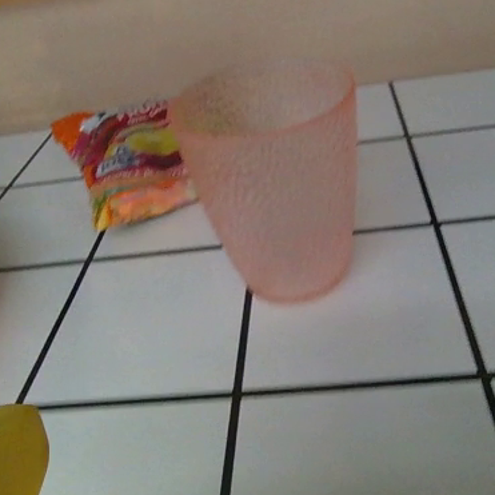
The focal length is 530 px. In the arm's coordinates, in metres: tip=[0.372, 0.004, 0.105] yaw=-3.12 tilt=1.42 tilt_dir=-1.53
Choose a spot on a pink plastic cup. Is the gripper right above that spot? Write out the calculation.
Pink plastic cup: at (270, 175)
Spot straight below the gripper: below the image
Gap right in the image ≈ -0.010 m
Gap up in the image ≈ 0.118 m
Image right, in the arm's axes = (cos(yaw), sin(yaw)) = (cos(-3.12), sin(-3.12)) = (-1.000, -0.022)
Image up, in the arm's axes = (-sin(yaw), cos(yaw)) = (0.022, -1.000)
Move = gap right × image right + gap up × image up = -0.010 × (-1.000, -0.022) + 0.118 × (0.022, -1.000) = (0.013, -0.118) m
Goal = tip + move = (0.372, 0.004) + (0.013, -0.118) = (0.385, -0.114) m
Distance to move = √(0.013² + (-0.118)²) = 0.119 m
Lined up (within 0.02 m)? 0.119 ≥ 0.02, so no
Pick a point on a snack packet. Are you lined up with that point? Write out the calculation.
Snack packet: at (124, 163)
Spot straight below the gripper: below the image
Gap right in the image ≈ -0.113 m
Gap up in the image ≈ 0.237 m
Image right, in the arm's axes = (cos(yaw), sin(yaw)) = (cos(-3.12), sin(-3.12)) = (-1.000, -0.022)
Image up, in the arm's axes = (-sin(yaw), cos(yaw)) = (0.022, -1.000)
Move = gap right × image right + gap up × image up = -0.113 × (-1.000, -0.022) + 0.237 × (0.022, -1.000) = (0.118, -0.235) m
Goal = tip + move = (0.372, 0.004) + (0.118, -0.235) = (0.490, -0.231) m
Distance to move = √(0.118² + (-0.235)²) = 0.263 m
Lined up (within 0.02 m)? 0.263 ≥ 0.02, so no
